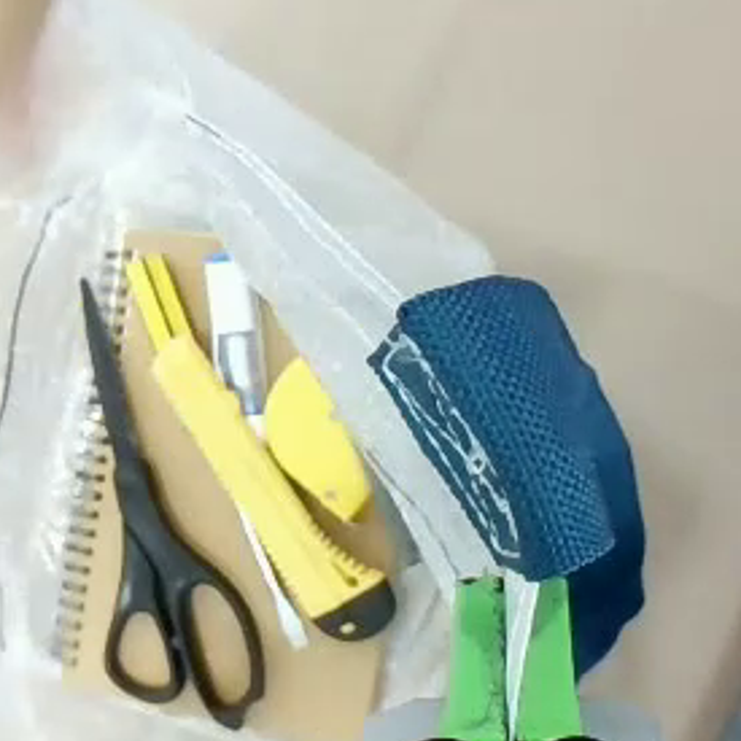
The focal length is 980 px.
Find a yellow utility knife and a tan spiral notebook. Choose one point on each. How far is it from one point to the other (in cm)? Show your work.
Yellow utility knife: pixel (332, 586), depth: about 33.1 cm
Tan spiral notebook: pixel (319, 688), depth: about 35.7 cm
Offset in the image plane: about 4.6 cm
Depth offset = 35.7 - 33.1 = 2.6 cm
Total distance = sqrt(offset in the image plane^2 + depth offset^2) = sqrt(4.6^2 + 2.6^2) = 5.3 cm
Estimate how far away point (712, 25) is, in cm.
36.8
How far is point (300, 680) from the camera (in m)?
0.357
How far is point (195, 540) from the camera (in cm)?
35.9
